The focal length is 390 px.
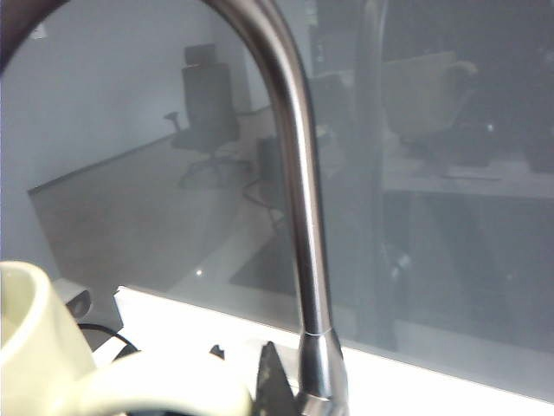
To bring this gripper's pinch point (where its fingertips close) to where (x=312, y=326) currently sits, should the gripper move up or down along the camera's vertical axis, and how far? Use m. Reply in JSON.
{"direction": "down", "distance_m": 0.052}

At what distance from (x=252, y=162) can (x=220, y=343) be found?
233mm

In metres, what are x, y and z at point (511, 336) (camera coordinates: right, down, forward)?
(0.179, 0.102, 0.309)

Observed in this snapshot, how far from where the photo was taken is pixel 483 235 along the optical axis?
28.7 cm

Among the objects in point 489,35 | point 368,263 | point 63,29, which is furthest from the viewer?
point 63,29

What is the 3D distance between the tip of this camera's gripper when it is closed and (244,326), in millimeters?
368

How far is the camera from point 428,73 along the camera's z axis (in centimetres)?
26.0

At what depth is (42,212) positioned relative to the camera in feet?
1.89

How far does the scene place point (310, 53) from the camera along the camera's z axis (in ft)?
0.96

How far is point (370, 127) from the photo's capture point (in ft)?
0.96

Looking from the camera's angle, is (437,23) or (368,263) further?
(368,263)

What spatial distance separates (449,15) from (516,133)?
0.09m

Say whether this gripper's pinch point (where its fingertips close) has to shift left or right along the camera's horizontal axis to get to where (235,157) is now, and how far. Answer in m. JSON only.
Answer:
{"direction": "left", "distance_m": 0.034}

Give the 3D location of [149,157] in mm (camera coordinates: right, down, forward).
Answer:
(-142, -53, 423)

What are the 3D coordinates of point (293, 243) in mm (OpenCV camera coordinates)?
(8, 25, 269)

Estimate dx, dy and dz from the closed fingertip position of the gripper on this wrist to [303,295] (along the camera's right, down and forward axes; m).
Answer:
(0.024, 0.026, 0.187)

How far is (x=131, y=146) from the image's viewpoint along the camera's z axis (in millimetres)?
429

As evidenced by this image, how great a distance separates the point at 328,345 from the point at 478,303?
123 mm

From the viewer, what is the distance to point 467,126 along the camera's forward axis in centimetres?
26.2

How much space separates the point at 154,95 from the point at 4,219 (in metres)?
0.43

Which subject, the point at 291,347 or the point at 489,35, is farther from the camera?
the point at 291,347

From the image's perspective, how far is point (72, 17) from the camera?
0.39 meters

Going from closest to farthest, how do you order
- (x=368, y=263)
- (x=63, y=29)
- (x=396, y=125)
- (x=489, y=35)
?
(x=489, y=35), (x=396, y=125), (x=368, y=263), (x=63, y=29)

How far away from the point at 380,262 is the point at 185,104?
0.23 m

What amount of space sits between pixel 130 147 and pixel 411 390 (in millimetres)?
372

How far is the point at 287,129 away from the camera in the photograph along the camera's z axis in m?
0.23
